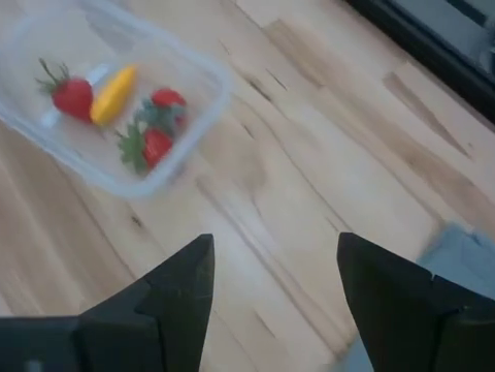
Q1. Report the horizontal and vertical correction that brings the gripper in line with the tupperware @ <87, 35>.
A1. left: 164 millimeters; up: 81 millimeters

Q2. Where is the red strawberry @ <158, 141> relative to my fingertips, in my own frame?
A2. left: 76 millimeters; up: 0 millimeters; forward: 152 millimeters

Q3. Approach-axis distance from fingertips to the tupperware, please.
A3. 257 millimeters

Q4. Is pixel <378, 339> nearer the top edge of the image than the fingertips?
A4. no

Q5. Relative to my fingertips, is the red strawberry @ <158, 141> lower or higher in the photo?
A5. higher

